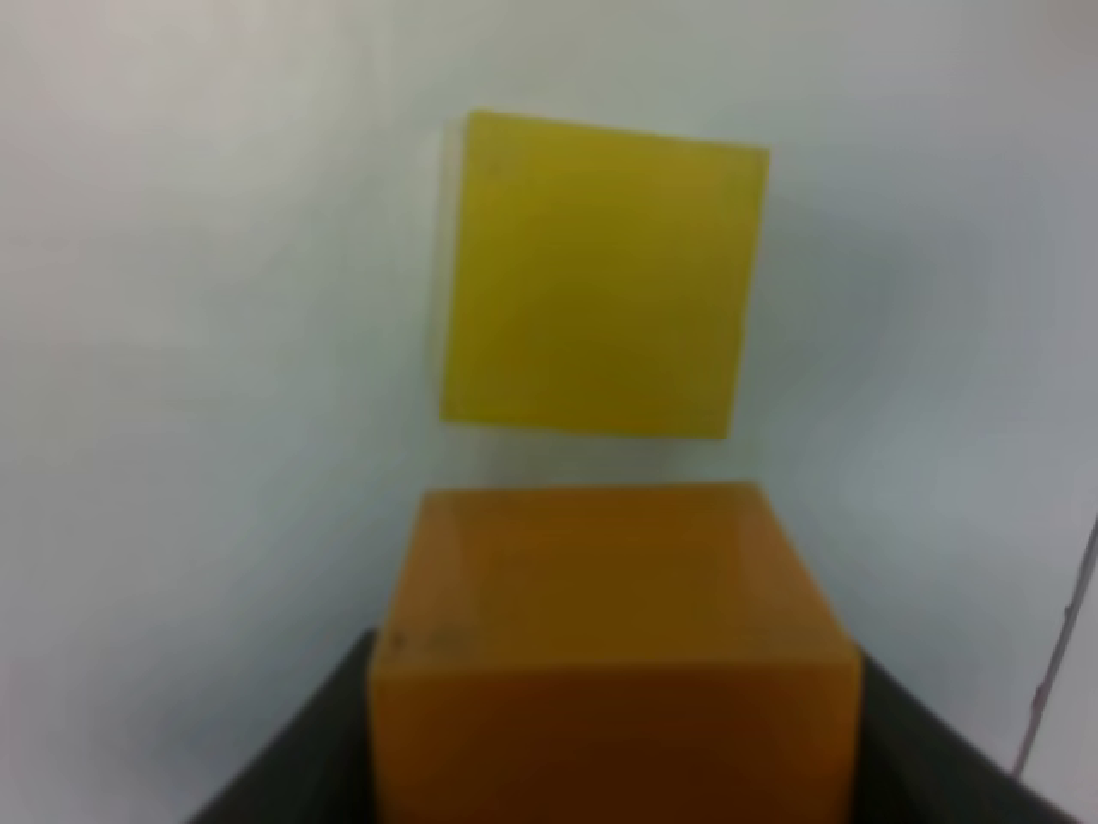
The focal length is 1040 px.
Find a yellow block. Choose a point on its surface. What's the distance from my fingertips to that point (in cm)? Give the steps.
Where the fingertips would meet: at (574, 674), depth: about 12.0 cm
Yellow block: at (608, 241), depth: about 13.6 cm
Ahead = object depth - fingertip depth = 13.6 - 12.0 = 1.6 cm
Right of the fingertips: about 0.5 cm
Down from the fingertips: about -5.2 cm
Distance = sqrt(ahead^2 + right^2 + down^2) = sqrt(1.6^2 + 0.5^2 + (-5.2)^2) = 5.5 cm
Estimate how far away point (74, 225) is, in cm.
16.0
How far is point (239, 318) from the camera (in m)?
0.168
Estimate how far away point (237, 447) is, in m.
0.173
